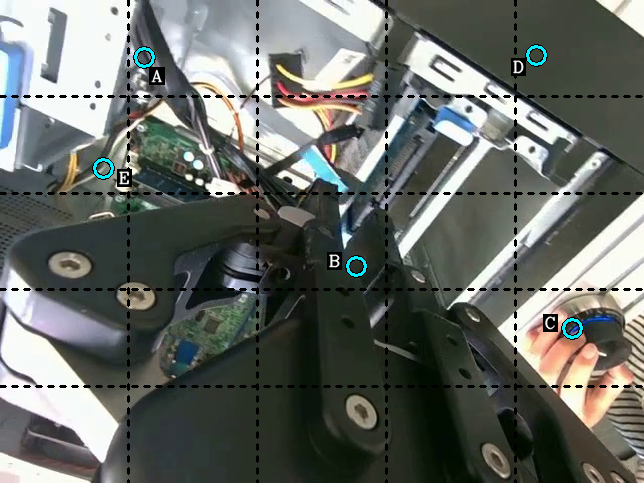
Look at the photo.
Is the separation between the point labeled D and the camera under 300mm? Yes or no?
yes

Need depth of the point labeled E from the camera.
approx. 337mm

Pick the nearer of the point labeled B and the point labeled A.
the point labeled B

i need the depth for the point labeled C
approx. 406mm

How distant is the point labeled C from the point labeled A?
approx. 443mm

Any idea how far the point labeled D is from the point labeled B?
approx. 101mm

